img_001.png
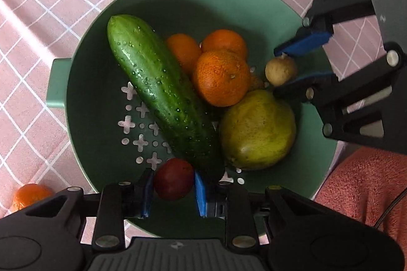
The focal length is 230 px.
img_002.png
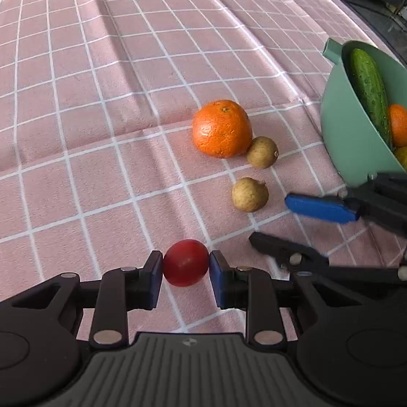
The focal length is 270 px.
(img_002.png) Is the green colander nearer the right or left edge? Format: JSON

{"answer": "right"}

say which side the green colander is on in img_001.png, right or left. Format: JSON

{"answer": "left"}

